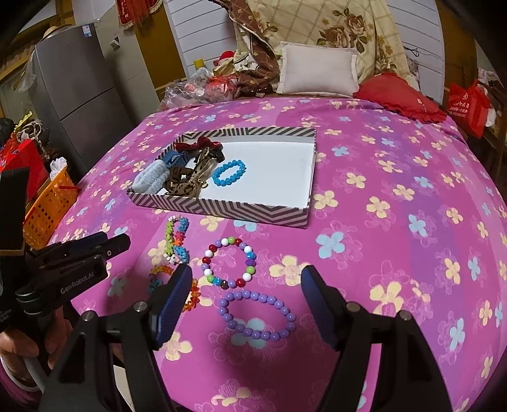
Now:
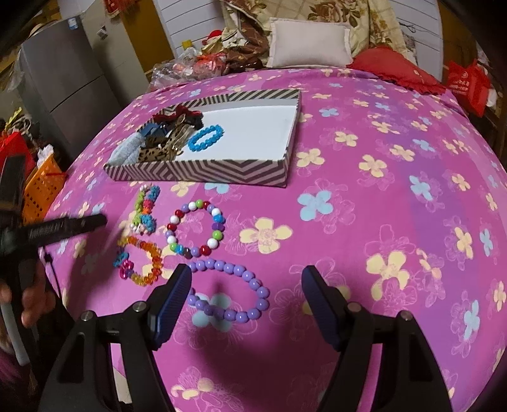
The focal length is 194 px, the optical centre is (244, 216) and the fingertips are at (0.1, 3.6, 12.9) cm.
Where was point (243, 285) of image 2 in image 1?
[275, 312]
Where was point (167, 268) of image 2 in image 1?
[204, 297]
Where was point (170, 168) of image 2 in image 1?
[201, 205]
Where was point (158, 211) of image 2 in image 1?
[190, 244]
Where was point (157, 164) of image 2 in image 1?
[188, 199]
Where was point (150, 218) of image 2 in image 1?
[185, 250]
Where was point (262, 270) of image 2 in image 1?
[289, 299]
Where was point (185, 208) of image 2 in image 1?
[218, 243]
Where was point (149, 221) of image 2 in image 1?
[183, 253]
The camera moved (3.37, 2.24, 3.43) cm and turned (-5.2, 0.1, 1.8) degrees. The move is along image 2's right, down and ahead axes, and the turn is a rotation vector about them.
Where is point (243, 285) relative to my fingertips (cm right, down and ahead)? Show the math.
In image 1: (275, 312)
Lens distortion: too large to triangulate
Estimated depth ≈ 15.1 cm
Right of the camera ≈ -0.1 cm
Down from the camera ≈ 5.6 cm
From the fingertips = (right, down, depth) - fingertips = (-0.1, 5.6, 15.1) - (0.1, 3.6, 12.9) = (-0.2, 2.0, 2.2) cm
Between the fingers? no
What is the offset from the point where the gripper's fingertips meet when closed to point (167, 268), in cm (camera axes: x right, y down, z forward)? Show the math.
In image 1: (204, 297)
Lens distortion: too large to triangulate
Estimated depth ≈ 17.6 cm
Right of the camera ≈ -7.6 cm
Down from the camera ≈ 5.1 cm
From the fingertips = (right, down, depth) - fingertips = (-7.6, 5.1, 17.6) - (0.1, 3.6, 12.9) = (-7.7, 1.5, 4.7) cm
Between the fingers? no
